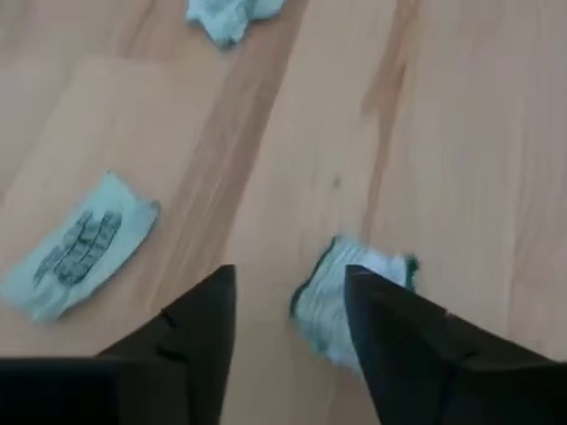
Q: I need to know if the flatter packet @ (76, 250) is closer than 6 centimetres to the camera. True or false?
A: False
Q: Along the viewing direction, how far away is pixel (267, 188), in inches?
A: 5.5 inches
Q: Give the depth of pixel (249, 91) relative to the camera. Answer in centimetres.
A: 15.7 centimetres
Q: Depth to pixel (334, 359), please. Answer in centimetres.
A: 11.8 centimetres
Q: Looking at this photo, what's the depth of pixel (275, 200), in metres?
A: 0.139 metres
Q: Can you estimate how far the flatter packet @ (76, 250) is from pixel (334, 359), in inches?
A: 3.8 inches
